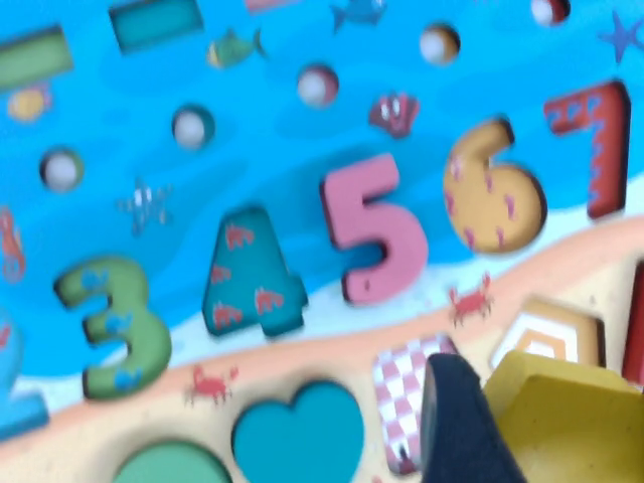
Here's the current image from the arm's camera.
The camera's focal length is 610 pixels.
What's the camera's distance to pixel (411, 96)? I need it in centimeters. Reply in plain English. 19.2 cm or so.
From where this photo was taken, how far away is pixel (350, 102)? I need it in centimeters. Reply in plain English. Maybe 19.1 cm.
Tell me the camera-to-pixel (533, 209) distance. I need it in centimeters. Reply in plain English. About 19.4 cm.
